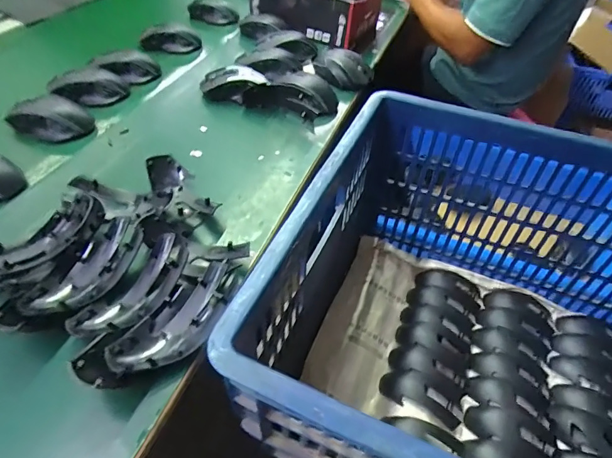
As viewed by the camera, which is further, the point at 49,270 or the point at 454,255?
the point at 454,255

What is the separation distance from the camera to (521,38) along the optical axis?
0.92 metres

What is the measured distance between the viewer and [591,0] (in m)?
2.17

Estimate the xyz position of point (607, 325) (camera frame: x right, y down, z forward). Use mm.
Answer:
(509, 163, 670)

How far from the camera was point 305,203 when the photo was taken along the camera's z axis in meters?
0.40

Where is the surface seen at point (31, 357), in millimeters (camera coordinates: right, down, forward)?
(-233, 110, 336)

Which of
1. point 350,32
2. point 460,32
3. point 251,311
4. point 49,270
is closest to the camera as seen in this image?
point 251,311

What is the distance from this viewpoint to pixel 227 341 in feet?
0.98

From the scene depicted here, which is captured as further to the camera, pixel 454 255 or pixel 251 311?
pixel 454 255

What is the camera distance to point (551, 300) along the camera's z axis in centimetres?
69.2

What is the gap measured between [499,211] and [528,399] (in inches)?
11.21

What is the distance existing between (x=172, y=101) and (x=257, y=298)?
41.3cm

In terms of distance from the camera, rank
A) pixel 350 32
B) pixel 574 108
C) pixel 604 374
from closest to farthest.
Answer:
pixel 604 374, pixel 350 32, pixel 574 108

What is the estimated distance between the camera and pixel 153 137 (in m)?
0.56

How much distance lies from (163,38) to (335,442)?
0.69 metres

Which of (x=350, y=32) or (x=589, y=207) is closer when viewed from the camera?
(x=589, y=207)

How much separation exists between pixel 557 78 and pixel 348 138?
52.98 inches

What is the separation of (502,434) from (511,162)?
37.7cm

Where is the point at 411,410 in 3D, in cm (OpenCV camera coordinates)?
(14.8, 25.6, 55.9)

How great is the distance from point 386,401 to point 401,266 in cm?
25.0

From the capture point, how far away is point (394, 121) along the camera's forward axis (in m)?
0.58

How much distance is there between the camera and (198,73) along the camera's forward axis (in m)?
0.66

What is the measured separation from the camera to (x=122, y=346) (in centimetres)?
33.4
